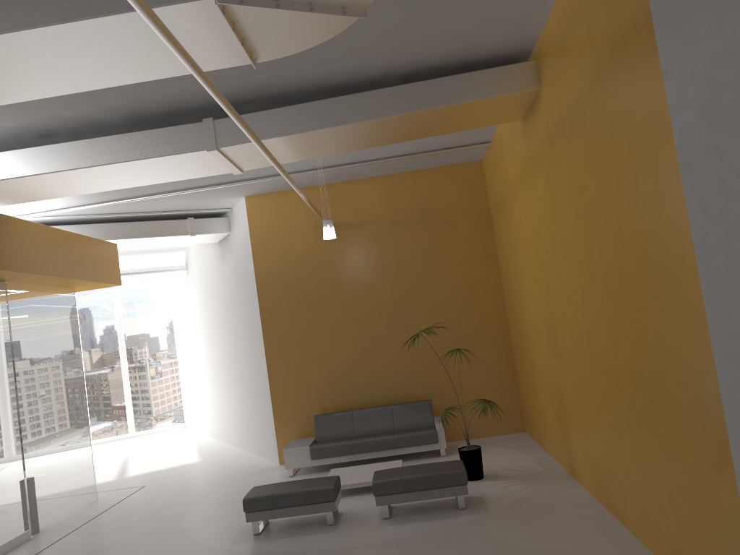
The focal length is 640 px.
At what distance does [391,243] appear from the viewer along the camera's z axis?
1064 cm

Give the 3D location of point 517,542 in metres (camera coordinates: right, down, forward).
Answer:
(1.29, 2.31, 5.58)

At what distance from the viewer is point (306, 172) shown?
31.7 feet

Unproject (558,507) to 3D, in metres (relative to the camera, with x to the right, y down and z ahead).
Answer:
(1.87, 2.28, 6.35)

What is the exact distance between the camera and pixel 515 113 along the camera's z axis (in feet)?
22.8

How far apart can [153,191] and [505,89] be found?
18.8 ft

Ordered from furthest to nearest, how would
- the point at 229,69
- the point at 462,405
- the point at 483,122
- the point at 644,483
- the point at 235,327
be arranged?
the point at 235,327 > the point at 462,405 > the point at 483,122 > the point at 229,69 > the point at 644,483

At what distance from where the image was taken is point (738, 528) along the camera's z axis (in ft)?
11.4

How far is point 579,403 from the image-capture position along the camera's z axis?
6560mm

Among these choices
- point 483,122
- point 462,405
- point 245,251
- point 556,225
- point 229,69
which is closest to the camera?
point 229,69

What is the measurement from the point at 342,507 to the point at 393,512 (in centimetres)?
77

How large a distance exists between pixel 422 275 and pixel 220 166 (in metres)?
4.47

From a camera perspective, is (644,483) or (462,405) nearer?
(644,483)

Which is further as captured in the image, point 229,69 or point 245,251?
point 245,251

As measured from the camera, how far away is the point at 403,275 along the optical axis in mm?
10594

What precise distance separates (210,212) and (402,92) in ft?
20.6

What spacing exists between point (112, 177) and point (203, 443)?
8.70m

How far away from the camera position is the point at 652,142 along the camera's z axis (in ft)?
12.6

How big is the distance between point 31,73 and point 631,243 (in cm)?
433

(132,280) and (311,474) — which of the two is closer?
(311,474)

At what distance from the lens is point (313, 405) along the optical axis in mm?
10540

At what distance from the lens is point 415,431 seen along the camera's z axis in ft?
31.1

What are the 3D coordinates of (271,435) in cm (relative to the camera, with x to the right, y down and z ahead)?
(-166, 265, 1076)
